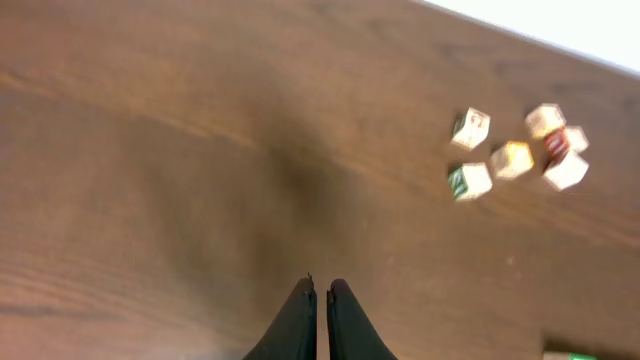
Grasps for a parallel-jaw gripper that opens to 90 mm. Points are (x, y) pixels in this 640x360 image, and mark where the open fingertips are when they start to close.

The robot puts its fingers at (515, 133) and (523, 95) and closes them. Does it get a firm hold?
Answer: No

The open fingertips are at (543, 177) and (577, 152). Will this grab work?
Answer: Yes

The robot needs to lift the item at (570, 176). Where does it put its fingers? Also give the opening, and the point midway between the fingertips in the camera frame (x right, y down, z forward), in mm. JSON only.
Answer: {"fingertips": [[542, 151], [579, 185]], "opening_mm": 62, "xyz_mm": [314, -17, 423]}

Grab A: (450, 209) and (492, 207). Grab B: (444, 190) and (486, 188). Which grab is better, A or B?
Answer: B

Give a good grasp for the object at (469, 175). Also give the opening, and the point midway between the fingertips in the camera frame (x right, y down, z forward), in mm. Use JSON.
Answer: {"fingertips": [[447, 163], [462, 211]], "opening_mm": 59, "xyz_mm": [153, 7, 374]}

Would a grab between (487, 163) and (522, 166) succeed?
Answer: Yes

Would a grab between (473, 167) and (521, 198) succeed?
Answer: No

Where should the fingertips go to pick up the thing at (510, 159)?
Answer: [[500, 141], [508, 190]]

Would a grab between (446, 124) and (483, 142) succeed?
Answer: Yes

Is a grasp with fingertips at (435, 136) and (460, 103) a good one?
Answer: No

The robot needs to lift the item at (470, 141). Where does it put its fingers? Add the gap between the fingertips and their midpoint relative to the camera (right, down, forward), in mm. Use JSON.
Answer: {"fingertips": [[453, 113], [476, 154]], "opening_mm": 62, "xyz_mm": [181, -60, 410]}

